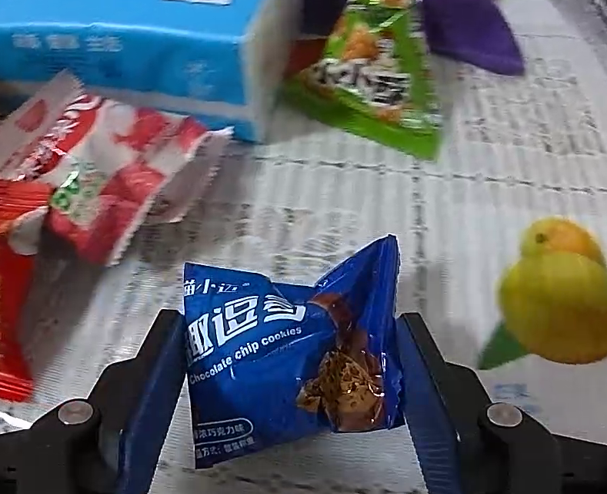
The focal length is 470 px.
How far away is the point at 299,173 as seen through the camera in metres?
0.18

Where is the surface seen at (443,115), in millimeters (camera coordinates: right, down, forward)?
(63, -57, 199)

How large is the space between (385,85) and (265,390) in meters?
0.12

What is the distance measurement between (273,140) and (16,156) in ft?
0.33

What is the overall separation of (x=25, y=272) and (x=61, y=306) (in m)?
0.02

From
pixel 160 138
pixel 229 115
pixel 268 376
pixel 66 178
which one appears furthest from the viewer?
pixel 229 115

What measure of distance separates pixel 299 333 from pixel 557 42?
0.802 ft

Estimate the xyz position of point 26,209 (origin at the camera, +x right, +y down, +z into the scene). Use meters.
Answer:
(-0.084, -0.010, 0.126)

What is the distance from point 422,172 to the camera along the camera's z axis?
18.1 cm

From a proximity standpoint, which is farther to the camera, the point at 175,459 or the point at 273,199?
the point at 273,199

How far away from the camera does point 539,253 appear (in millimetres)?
160

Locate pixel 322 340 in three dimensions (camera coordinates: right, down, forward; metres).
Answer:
(0.004, 0.021, 0.105)

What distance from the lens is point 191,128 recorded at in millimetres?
159

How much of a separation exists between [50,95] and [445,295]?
0.527 ft

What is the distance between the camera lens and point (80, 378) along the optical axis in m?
0.13

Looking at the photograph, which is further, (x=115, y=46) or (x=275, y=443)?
(x=115, y=46)

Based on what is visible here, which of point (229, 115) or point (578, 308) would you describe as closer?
point (578, 308)

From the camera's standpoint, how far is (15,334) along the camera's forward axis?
4.87 inches

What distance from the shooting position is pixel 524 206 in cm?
17.2

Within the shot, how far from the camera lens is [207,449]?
0.350ft

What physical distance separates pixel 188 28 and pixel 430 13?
0.420ft

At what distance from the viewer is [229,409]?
104 mm

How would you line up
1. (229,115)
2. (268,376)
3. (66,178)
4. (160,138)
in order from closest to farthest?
(268,376)
(66,178)
(160,138)
(229,115)
